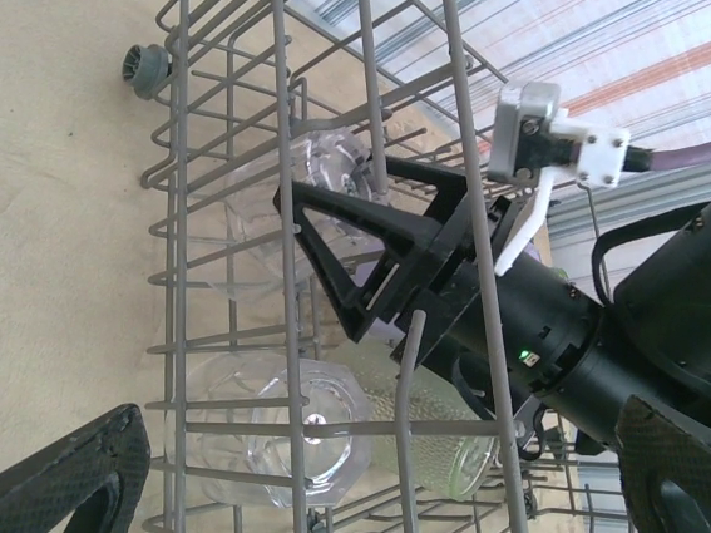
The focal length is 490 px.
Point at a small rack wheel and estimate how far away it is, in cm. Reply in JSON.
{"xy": [146, 65], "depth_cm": 30.7}
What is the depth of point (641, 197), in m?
0.901
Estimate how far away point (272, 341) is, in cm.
37.9
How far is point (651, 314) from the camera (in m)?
0.201
